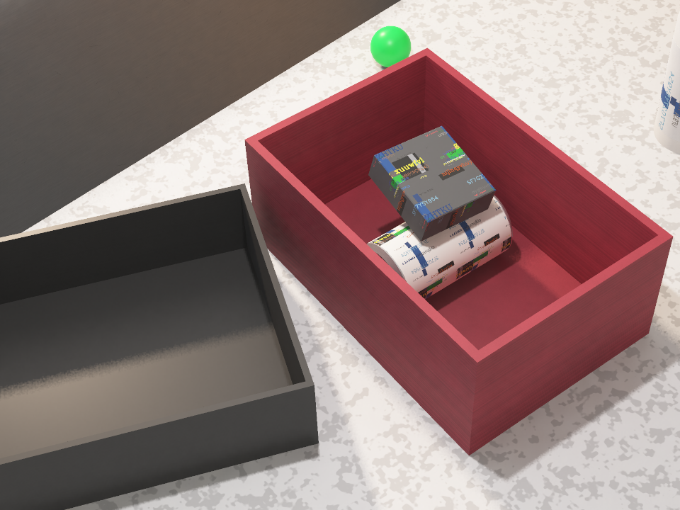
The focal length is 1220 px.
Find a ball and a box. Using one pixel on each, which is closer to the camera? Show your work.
Ball: pixel (390, 45), depth ≈ 125.2 cm
Box: pixel (431, 183), depth ≈ 101.6 cm
Comparison: 101.6 < 125.2
Answer: box
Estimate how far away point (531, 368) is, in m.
0.932
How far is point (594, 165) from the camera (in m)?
1.175
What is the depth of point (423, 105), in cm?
114.8
